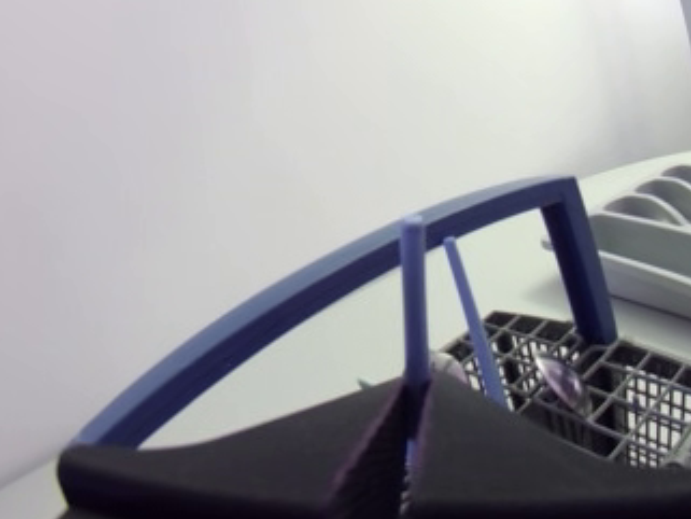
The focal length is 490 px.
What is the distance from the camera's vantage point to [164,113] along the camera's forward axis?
56.6cm

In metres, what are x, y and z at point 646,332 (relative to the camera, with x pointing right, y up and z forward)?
(0.261, -0.066, 0.365)

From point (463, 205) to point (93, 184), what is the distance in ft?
1.739

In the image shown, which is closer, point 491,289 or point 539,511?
point 539,511

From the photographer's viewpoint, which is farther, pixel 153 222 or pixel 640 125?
pixel 640 125

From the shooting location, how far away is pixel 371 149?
692 millimetres

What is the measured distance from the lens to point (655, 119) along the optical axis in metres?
0.955

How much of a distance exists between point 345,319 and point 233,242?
17.8cm

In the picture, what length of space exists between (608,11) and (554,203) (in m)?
0.968

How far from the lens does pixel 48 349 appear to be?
21.50 inches

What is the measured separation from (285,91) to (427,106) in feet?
0.741

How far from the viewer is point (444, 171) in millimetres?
748

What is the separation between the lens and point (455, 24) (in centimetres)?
70.9

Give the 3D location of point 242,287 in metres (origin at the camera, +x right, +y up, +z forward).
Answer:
(-0.140, -0.037, 0.647)

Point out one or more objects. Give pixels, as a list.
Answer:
- thin blue utensil handle (412, 306)

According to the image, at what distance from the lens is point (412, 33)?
0.683 meters

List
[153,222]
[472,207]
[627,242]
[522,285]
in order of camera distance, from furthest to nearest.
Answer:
[153,222] > [522,285] > [627,242] > [472,207]

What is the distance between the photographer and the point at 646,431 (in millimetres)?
156
